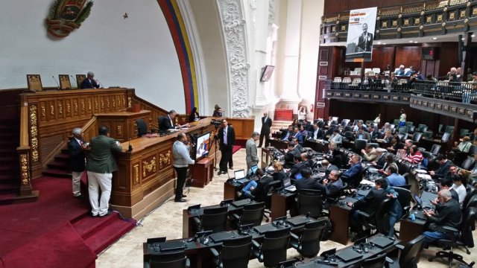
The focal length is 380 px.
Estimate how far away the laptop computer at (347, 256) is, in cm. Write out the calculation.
Endpoints: (335, 253), (362, 256)
Real size ≈ 36.4 cm
Size in the image = √((362 - 335)² + (256 - 253)²) = 27 px
Depth = focal length × real size / size in the image = 380 × 36.4 / 27 = 512.3 cm
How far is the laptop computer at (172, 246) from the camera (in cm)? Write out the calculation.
Endpoints: (159, 247), (185, 244)
Real size ≈ 34.9 cm
Size in the image = √((185 - 159)² + (247 - 244)²) = 26 px
Depth = focal length × real size / size in the image = 380 × 34.9 / 26 = 510.1 cm
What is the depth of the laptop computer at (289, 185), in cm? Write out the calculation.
Endpoints: (289, 178), (289, 192)
Real size ≈ 30.2 cm
Size in the image = 192 - 178 = 14 px
Depth = focal length × real size / size in the image = 380 × 30.2 / 14 = 819.7 cm
